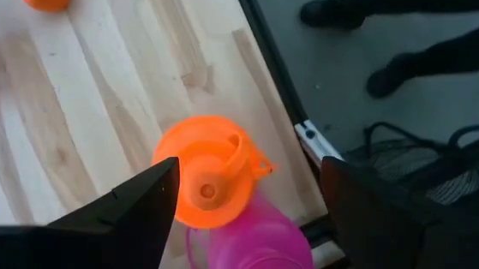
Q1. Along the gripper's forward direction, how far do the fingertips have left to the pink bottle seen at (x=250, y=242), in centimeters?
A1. 4.6

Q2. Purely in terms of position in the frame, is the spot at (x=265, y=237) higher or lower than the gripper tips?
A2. lower

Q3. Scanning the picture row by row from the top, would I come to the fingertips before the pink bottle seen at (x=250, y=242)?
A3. yes

